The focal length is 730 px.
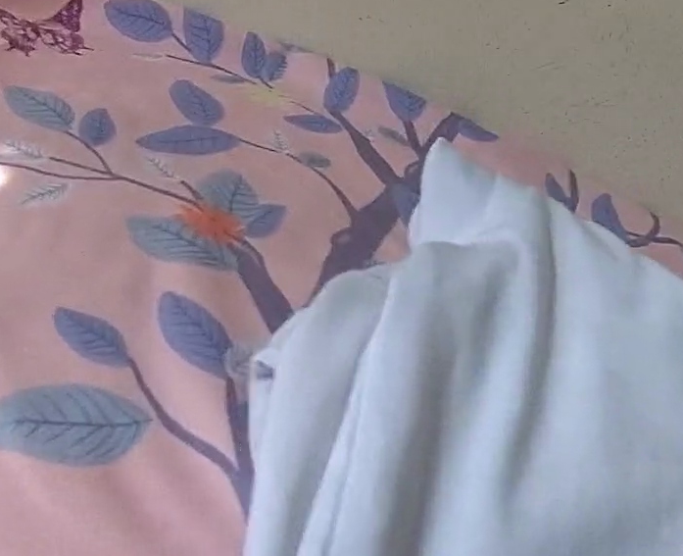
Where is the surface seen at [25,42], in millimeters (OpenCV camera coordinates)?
(-170, -127, 346)

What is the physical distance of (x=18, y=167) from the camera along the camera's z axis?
0.257 m

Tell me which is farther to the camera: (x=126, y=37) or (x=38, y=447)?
(x=126, y=37)

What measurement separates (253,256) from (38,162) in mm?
96

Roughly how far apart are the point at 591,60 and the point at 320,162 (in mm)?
186

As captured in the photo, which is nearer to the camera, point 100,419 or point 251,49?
point 100,419

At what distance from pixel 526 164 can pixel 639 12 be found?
11.7 cm

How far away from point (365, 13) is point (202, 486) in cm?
31.4

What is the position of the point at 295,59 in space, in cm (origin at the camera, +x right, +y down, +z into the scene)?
(-3.1, -12.9, 41.7)

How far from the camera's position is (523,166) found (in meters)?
0.423

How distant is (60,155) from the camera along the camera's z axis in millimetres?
273

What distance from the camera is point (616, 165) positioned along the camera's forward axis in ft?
1.460

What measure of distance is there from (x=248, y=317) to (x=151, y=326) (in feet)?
0.106

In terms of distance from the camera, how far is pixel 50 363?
0.187 meters

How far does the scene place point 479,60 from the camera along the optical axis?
416mm

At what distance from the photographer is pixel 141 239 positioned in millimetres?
244

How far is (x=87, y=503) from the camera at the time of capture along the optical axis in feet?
0.512

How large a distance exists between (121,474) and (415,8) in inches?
12.73

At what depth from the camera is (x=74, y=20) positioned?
15.30 inches

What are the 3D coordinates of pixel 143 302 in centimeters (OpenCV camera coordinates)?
(-6.1, 0.6, 21.8)
